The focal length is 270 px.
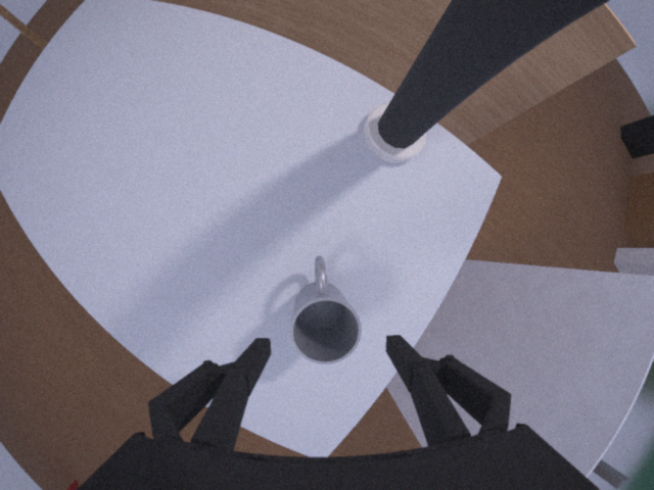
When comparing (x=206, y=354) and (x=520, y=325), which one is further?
(x=520, y=325)

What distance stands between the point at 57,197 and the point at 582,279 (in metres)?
1.099

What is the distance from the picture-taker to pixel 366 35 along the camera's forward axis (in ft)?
1.541

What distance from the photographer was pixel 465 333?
2.395ft

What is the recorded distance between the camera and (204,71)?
33.9 cm

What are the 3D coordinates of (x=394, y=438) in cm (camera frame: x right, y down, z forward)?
(36.6, 104.3, 115.5)

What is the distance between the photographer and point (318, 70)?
0.354 m

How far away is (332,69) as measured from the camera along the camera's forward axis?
1.166 feet

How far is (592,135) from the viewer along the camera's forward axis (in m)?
1.298

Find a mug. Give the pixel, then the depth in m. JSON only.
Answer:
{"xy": [324, 321], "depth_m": 0.350}

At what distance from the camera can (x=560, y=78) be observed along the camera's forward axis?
0.270 metres

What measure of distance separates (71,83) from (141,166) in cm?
35.5

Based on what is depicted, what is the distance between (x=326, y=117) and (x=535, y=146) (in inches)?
63.60

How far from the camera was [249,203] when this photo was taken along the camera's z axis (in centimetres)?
34.7

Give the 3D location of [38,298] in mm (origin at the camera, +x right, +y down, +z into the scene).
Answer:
(-1863, 346, 982)

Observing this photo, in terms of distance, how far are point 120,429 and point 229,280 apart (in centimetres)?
172.7

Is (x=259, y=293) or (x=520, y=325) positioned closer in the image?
(x=259, y=293)
